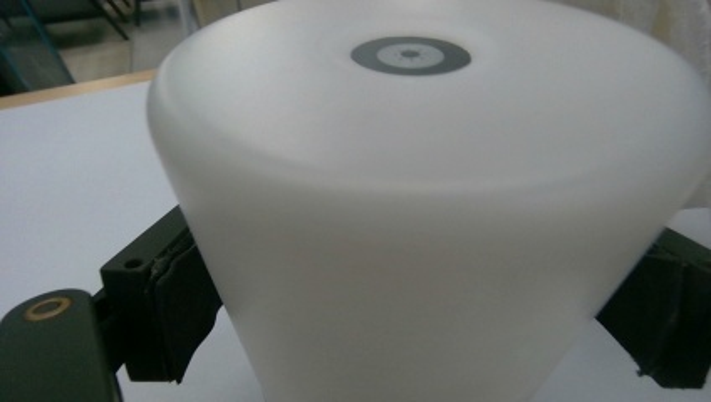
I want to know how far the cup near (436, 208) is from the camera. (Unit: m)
Approximately 0.043m.
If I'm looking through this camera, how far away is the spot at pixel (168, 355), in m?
The depth is 0.072m.
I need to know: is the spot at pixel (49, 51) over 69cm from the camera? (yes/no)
yes
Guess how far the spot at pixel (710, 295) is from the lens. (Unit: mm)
Its depth is about 63mm.
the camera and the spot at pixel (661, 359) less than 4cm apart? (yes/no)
no
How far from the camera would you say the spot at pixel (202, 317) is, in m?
Close to 0.080m.
